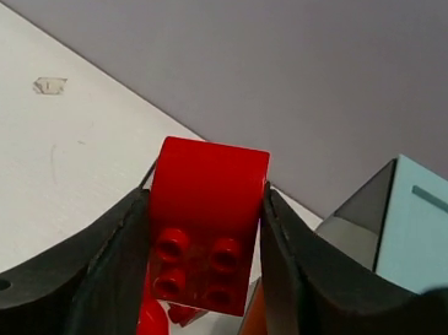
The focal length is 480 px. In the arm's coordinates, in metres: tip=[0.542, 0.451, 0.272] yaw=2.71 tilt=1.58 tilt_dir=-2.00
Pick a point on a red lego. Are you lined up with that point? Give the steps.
Red lego: pixel (209, 176)
Where the gripper would land if it went straight down: (204, 200)
Error right in the image ≈ -0.003 m
Error up in the image ≈ -0.003 m
Image right, in the arm's axes = (cos(yaw), sin(yaw)) = (cos(2.71), sin(2.71)) = (-0.908, 0.418)
Image up, in the arm's axes = (-sin(yaw), cos(yaw)) = (-0.418, -0.908)
Move = error right · image right + error up · image up = -0.003 · (-0.908, 0.418) + (-0.003) · (-0.418, -0.908) = (0.004, 0.001) m
Goal = tip + move = (0.542, 0.451) + (0.004, 0.001) = (0.546, 0.452) m
Length of the move = √(0.004² + 0.001²) = 0.004 m
Lined up (within 0.02 m)? 0.004 < 0.02, so yes
